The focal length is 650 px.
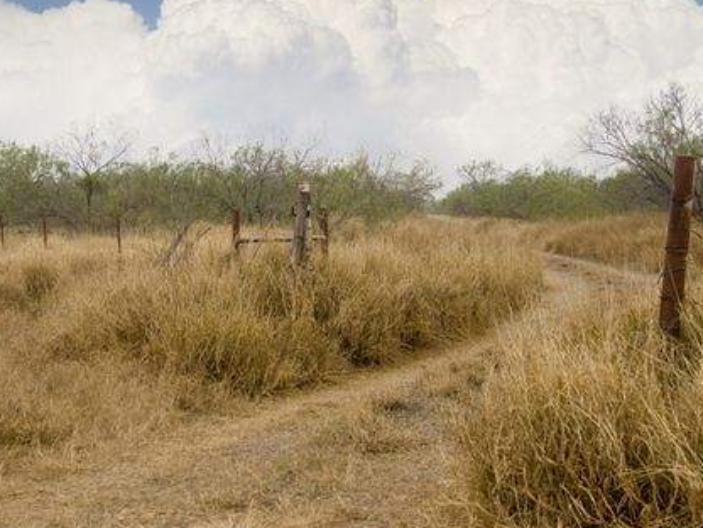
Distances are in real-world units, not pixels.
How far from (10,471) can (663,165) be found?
17593mm

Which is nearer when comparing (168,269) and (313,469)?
(313,469)

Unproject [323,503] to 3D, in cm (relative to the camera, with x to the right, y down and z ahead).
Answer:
(-16, 141, 386)

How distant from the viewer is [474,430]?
133 inches

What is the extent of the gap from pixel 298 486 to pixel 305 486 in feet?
0.18

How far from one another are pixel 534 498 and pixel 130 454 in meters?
3.18

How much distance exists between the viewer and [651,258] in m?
12.4

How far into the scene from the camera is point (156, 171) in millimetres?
24858

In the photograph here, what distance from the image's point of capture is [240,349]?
6.49m

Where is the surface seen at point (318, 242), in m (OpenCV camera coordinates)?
(-0.47, -0.31, 9.50)

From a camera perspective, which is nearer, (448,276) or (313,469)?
(313,469)

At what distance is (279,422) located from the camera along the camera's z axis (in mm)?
5615

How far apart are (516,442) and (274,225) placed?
18.2 meters

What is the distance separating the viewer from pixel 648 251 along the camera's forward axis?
13.6 meters

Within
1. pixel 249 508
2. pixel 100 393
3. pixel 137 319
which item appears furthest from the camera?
pixel 137 319

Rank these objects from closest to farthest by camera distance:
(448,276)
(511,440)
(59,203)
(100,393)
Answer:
1. (511,440)
2. (100,393)
3. (448,276)
4. (59,203)

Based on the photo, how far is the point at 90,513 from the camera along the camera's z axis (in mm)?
4002

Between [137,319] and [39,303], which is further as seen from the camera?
[39,303]

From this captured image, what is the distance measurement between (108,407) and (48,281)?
6.48 m

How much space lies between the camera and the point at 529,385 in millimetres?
3228

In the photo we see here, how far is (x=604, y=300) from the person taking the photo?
5.71m

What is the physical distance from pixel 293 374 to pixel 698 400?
4345 mm

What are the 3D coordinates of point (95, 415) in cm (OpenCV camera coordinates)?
(-207, 123, 546)
